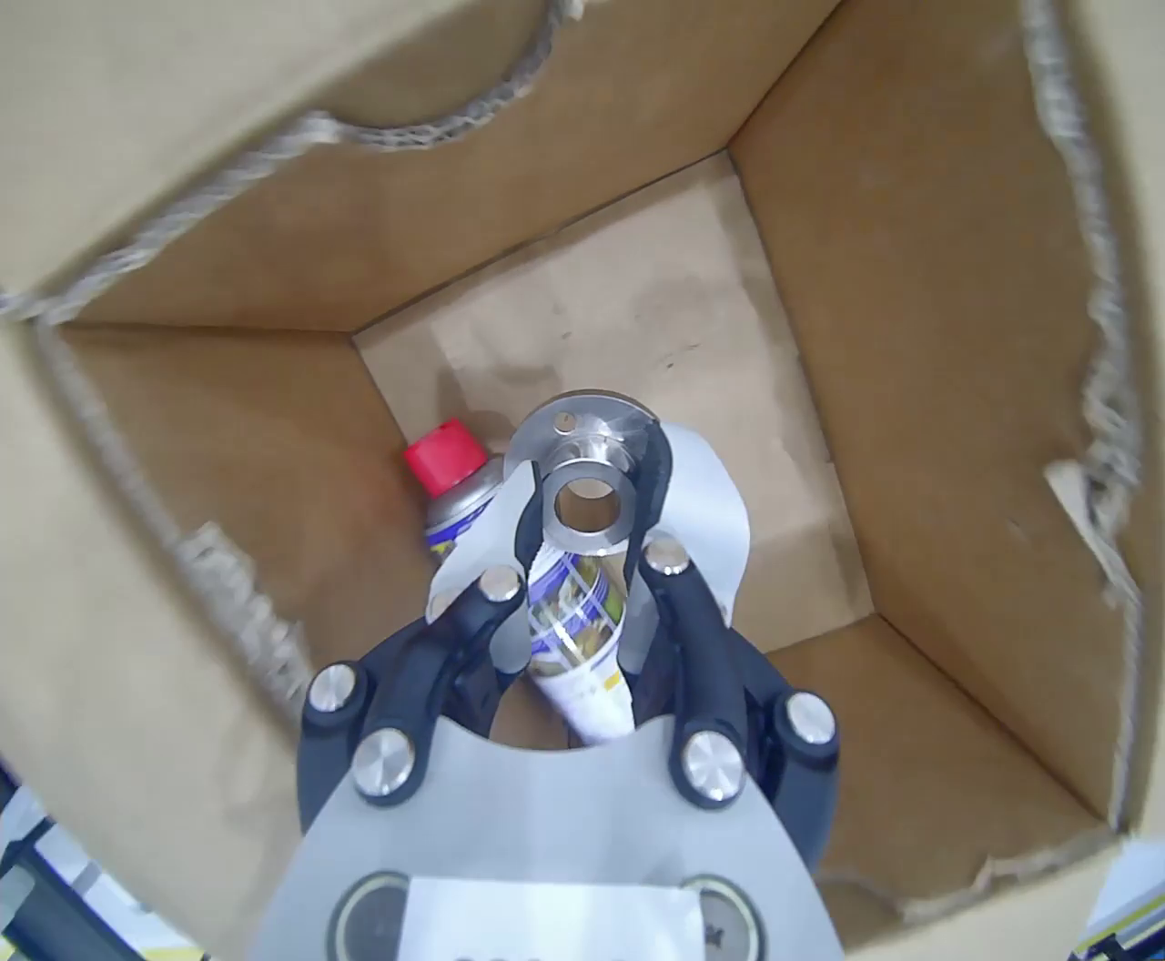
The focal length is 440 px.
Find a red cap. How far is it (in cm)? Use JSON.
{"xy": [447, 455], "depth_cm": 20.4}
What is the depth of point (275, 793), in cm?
11.4
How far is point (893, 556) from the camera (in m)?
0.222
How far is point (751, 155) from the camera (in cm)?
18.7
